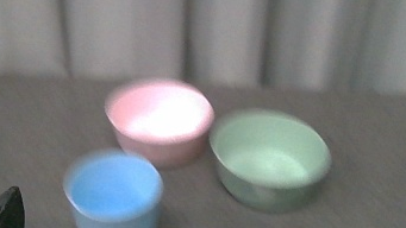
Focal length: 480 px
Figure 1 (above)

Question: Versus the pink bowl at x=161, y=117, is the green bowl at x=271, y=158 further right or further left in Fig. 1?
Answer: right

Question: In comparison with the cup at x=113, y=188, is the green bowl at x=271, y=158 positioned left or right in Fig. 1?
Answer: right

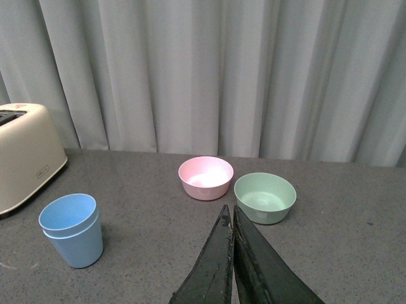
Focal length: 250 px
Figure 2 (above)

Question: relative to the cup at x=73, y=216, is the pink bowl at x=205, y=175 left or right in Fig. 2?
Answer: right

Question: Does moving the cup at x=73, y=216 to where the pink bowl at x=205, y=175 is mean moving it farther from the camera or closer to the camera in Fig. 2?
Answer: farther

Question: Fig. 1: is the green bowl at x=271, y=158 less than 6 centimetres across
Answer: no

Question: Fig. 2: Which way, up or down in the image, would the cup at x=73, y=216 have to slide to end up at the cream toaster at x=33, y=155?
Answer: up

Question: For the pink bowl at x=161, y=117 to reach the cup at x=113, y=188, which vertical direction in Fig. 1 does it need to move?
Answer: down

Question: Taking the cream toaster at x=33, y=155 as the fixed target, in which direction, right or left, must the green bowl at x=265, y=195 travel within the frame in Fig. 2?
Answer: left

